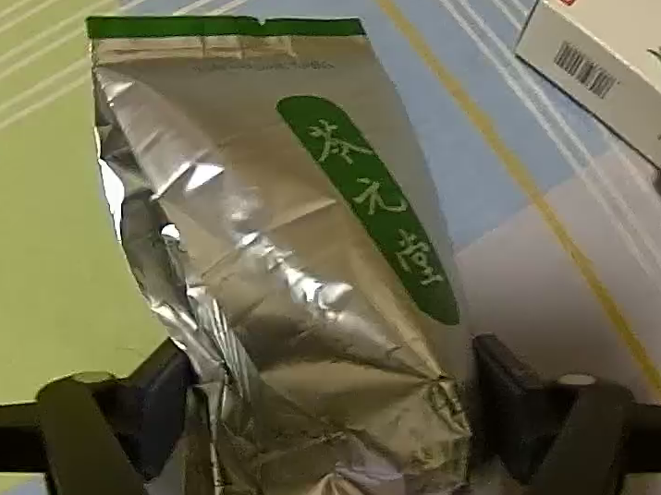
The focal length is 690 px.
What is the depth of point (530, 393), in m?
0.108
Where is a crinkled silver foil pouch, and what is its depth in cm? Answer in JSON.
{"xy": [287, 223], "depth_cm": 12.8}
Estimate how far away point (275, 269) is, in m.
0.125
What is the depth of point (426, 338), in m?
0.121
